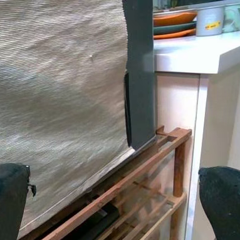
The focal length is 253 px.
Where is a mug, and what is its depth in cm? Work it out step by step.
Location: (209, 20)
Edges: (197, 21), (223, 21)
Span in pixels = 223 - 197 = 26 px
Actual span ~ 8.3 cm
Distance = focal length * actual span / span in pixels = 253 * 8.3 / 26 = 80.8 cm
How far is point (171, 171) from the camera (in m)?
0.638
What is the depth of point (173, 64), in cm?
53.7
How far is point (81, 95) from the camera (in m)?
0.319
